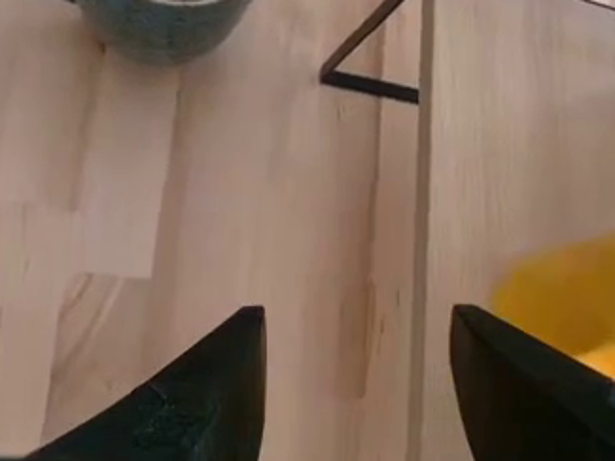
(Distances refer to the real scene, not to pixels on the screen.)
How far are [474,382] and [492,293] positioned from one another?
174mm

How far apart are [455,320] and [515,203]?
0.586 ft

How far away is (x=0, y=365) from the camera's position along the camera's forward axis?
32.6 centimetres

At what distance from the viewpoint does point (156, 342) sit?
0.354 metres

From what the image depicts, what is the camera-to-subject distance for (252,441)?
0.092 metres

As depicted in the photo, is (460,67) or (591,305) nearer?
(591,305)

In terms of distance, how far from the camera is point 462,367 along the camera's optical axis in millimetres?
99

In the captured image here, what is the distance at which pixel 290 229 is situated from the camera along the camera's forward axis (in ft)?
1.283

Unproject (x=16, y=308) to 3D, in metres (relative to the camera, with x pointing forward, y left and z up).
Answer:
(0.333, 0.157, -0.042)

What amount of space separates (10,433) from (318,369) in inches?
6.84

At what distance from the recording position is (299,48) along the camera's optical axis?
41.6 cm

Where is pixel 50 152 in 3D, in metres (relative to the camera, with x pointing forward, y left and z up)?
(0.353, 0.147, 0.045)

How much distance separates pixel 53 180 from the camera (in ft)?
1.151

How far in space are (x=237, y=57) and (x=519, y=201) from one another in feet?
0.699

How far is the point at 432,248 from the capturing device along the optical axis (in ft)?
0.835

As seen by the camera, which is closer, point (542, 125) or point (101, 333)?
point (542, 125)

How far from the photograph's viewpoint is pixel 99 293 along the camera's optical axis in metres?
0.349

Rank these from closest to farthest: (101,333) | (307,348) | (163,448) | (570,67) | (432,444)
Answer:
1. (163,448)
2. (432,444)
3. (570,67)
4. (101,333)
5. (307,348)

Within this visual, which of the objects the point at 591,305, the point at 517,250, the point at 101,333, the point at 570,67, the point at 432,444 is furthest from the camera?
the point at 101,333

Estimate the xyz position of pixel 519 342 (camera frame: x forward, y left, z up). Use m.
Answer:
(0.088, -0.030, -0.016)

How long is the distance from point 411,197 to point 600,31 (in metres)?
0.160

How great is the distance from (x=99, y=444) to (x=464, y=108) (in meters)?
0.239

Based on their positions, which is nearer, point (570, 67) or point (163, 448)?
point (163, 448)
